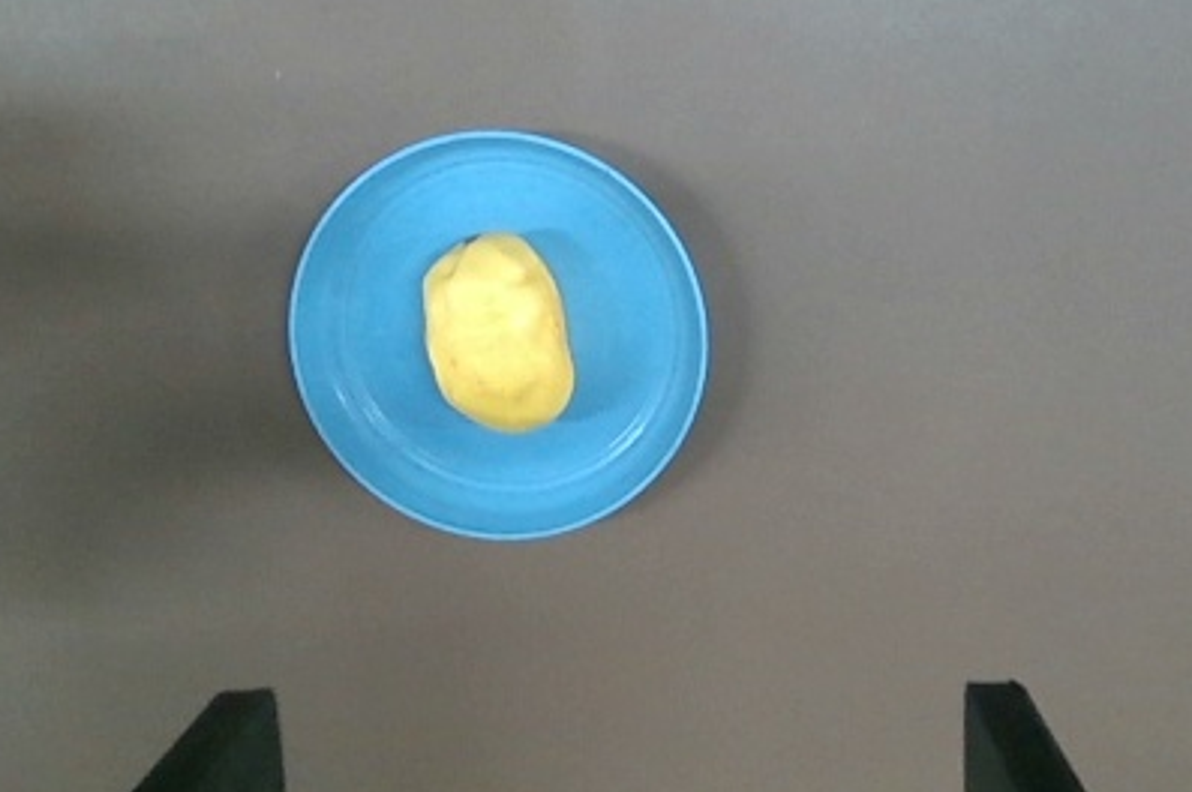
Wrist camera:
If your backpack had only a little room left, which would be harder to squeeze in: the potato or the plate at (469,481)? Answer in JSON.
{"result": "the plate"}
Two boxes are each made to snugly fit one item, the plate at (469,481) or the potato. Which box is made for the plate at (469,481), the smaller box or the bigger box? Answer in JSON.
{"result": "the bigger box"}
